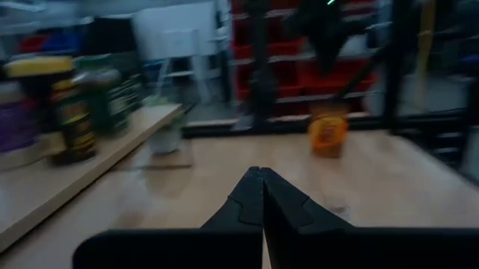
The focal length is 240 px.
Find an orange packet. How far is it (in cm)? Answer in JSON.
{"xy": [328, 125], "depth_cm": 52.2}
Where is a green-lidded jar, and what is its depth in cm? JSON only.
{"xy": [99, 78], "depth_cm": 30.0}
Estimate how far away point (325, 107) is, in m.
0.522
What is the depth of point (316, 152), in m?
0.558
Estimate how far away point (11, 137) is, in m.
0.252
